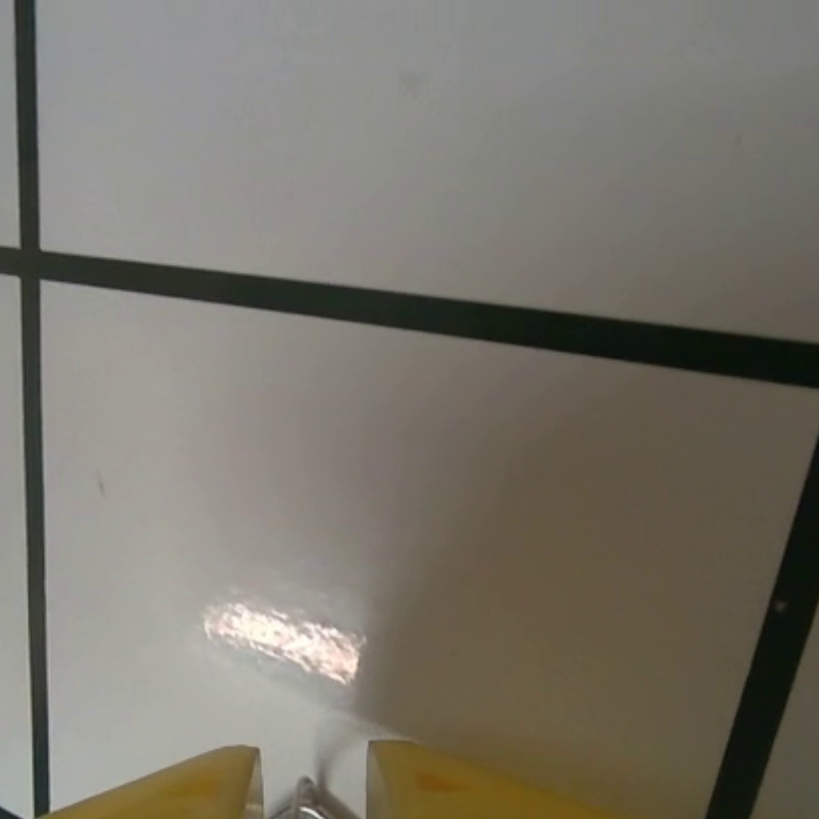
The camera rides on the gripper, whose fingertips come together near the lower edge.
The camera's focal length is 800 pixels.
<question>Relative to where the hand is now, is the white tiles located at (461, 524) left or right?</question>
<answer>Right.</answer>
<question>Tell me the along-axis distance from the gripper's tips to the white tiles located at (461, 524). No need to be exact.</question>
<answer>1 cm.</answer>
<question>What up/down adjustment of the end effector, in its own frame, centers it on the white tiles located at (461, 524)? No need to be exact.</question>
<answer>Up 3 cm.</answer>
